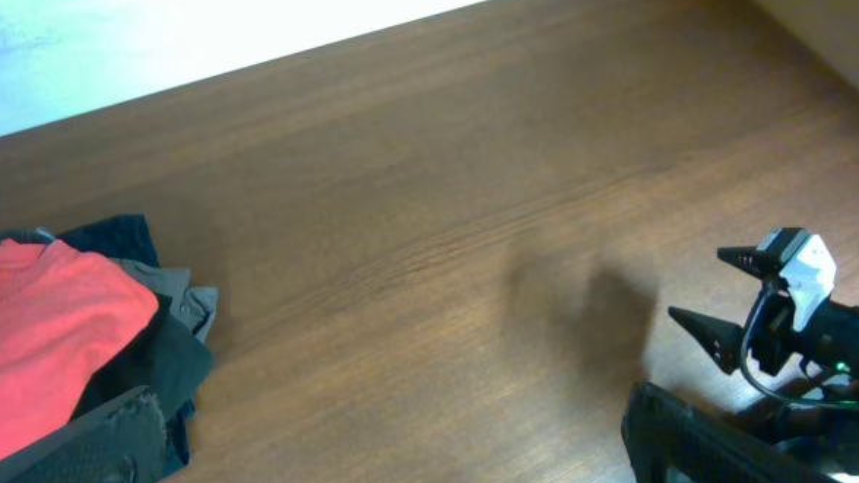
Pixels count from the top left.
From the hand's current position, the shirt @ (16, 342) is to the left.
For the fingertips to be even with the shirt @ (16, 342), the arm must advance 23.1 cm.
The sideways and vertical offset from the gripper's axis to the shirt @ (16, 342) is 30.6 cm to the left and 16.7 cm down.
